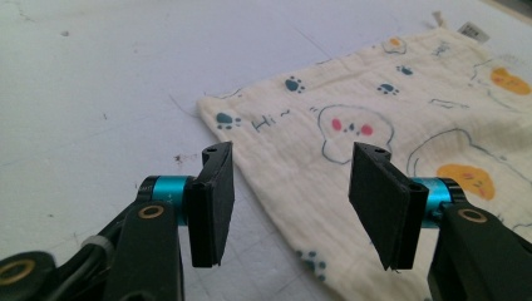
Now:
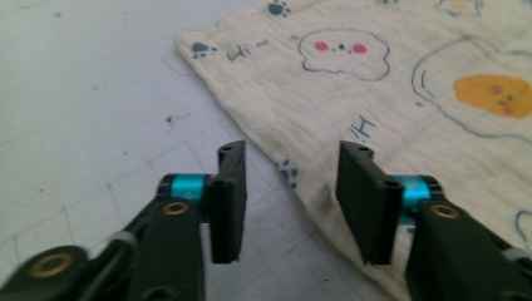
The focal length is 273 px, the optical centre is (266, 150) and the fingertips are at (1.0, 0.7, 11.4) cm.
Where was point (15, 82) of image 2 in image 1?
[21, 98]
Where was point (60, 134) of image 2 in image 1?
[70, 160]
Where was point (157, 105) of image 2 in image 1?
[166, 143]
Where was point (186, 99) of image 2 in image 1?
[193, 140]
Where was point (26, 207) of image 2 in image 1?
[35, 232]
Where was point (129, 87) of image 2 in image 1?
[140, 120]
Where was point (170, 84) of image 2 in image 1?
[179, 124]
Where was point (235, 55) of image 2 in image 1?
[260, 124]
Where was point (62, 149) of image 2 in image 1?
[72, 175]
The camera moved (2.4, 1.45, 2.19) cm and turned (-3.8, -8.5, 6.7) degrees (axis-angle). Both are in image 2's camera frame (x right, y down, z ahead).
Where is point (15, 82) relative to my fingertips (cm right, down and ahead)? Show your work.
In image 1: (21, 98)
Lens distortion: small
Without the rotation = (21, 98) rotated by (3.8, 8.5, -6.7) degrees = (79, 110)
Parallax in x = 79 - 15 = 64 px
Pixels from centre = 79 - 266 = -187 px
Depth = (focal length * move right - pixels from centre * move ahead) / parallax = (273 * 2.4 - (-187) * 2.19) / 64 = (655.2 - (-409.53)) / 64 = 1064.73 / 64 = 16.6 cm
Right of the camera ~ -15.4 cm
Down from the camera ~ -4.2 cm
Offset = (right, down, depth) - fingertips = (-15.4, -4.2, 16.6) - (1.0, 0.7, 11.4) = (-16.4, -4.9, 5.2) cm
Would closing now pinch that exact spot? no
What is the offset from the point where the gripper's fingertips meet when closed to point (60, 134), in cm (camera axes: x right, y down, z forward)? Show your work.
In image 1: (70, 160)
Lens distortion: small
Without the rotation = (70, 160) rotated by (3.8, 8.5, -6.7) degrees = (127, 160)
Parallax in x = 127 - 60 = 67 px
Pixels from centre = 127 - 266 = -139 px
Depth = (focal length * move right - pixels from centre * move ahead) / parallax = (273 * 2.4 - (-139) * 2.19) / 67 = (655.2 - (-304.41)) / 67 = 959.61 / 67 = 14.3 cm
Right of the camera = (x - centre x) * depth / focal length = (60 - 266) * 14.3 / 273 = -10.8 cm
Down from the camera = (y - centre y) * depth / focal length = (134 - 150) * 14.3 / 273 = -0.8 cm
Offset = (right, down, depth) - fingertips = (-10.8, -0.8, 14.3) - (1.0, 0.7, 11.4) = (-11.8, -1.5, 2.9) cm
Would closing now pinch that exact spot? no
